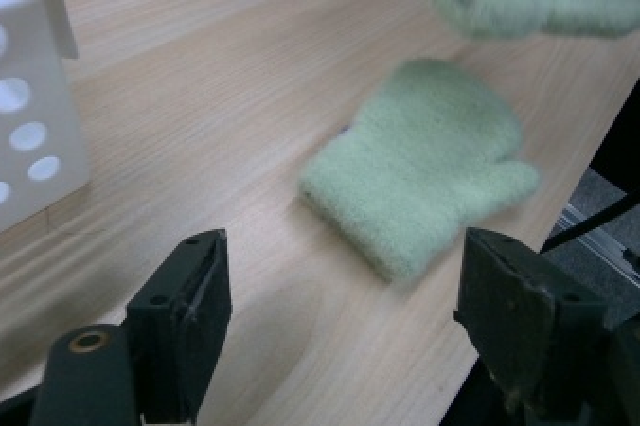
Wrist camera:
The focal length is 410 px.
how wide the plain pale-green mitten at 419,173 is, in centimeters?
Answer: Maybe 6.6 centimeters.
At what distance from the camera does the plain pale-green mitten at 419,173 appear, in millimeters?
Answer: Around 162 millimeters.
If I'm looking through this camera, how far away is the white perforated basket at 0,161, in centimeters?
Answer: Around 10.7 centimeters.
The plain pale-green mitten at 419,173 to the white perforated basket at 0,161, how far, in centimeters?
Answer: Approximately 13.5 centimeters.
